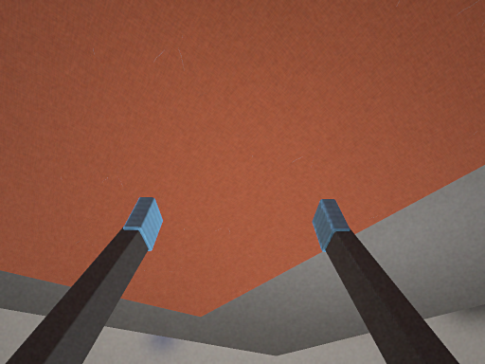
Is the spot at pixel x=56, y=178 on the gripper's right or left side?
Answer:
The answer is left.
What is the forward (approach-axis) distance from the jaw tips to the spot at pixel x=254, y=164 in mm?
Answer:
Looks like 216 millimeters.
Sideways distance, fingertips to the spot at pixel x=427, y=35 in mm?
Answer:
220 millimeters right to line up with the spot at pixel x=427, y=35.
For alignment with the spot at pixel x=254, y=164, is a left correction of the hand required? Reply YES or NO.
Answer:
NO
